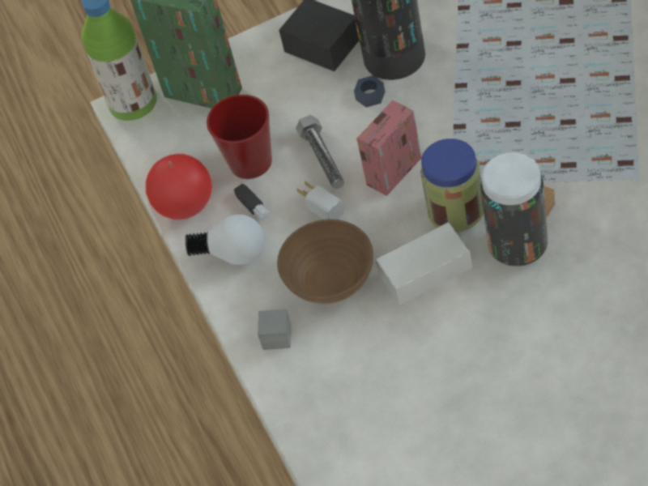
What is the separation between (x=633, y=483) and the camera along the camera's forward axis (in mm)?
1643

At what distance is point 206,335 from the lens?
2.740 meters

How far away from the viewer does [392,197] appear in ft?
6.231

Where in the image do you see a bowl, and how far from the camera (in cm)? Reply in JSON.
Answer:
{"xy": [326, 261], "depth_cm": 185.5}

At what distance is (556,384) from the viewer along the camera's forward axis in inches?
67.82

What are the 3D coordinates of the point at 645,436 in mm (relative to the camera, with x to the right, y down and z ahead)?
(322, 194, 1672)

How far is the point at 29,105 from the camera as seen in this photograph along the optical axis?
310.7 centimetres

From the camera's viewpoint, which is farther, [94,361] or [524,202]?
[94,361]

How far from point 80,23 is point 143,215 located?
1.664 ft

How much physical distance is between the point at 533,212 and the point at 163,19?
491 mm

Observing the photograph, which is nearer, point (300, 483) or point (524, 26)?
point (300, 483)

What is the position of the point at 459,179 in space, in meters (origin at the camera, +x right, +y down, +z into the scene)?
(0.145, -0.068, 1.781)

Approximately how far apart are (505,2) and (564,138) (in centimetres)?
23.2

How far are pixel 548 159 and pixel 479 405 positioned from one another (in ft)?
1.081

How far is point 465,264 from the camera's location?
5.949 ft

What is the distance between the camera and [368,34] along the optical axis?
1949mm

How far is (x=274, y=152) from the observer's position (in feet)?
6.447

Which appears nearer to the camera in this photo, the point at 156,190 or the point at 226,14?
the point at 156,190

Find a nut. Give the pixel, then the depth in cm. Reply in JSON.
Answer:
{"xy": [367, 86], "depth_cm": 199.4}
